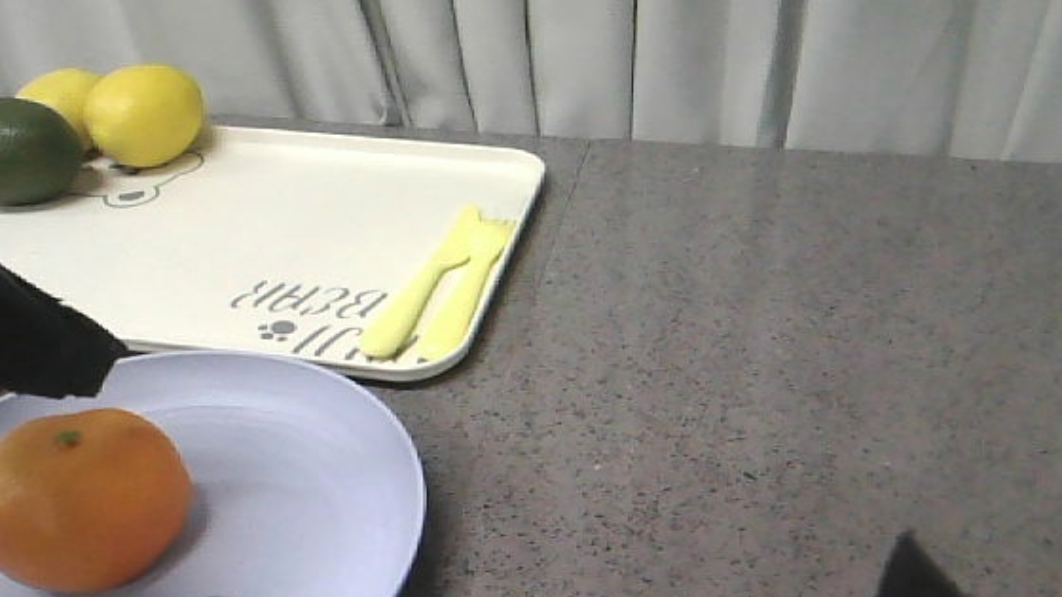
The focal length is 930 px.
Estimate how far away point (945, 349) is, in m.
0.489
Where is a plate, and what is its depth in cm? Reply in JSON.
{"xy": [308, 510], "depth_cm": 39.7}
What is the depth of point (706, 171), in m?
0.659
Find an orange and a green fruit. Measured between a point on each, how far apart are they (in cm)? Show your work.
Orange: pixel (84, 491), depth ~ 33.3 cm
Green fruit: pixel (8, 150), depth ~ 58.4 cm
Offset in the image plane ~ 25.2 cm
Depth offset = 58.4 - 33.3 = 25.1 cm
Distance = sqrt(offset in the image plane**2 + depth offset**2) = sqrt(25.2**2 + 25.1**2) = 35.6 cm
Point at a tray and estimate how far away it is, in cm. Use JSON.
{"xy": [270, 239], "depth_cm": 58.4}
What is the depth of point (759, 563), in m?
0.375
